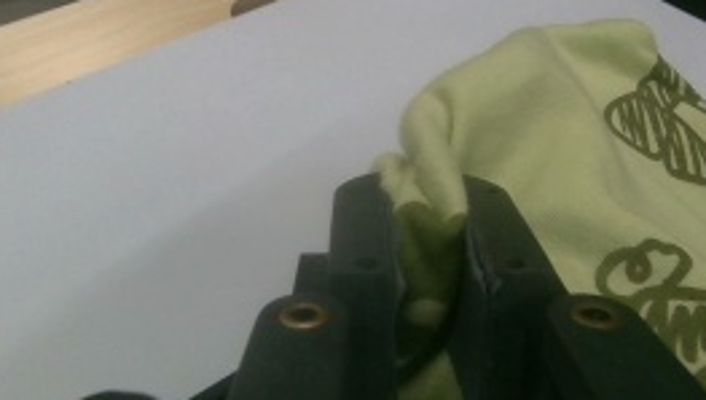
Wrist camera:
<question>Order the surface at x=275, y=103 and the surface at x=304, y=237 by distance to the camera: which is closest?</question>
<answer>surface at x=304, y=237</answer>
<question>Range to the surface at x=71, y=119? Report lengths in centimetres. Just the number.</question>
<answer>30.1</answer>
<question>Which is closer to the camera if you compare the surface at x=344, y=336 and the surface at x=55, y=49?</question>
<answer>surface at x=344, y=336</answer>
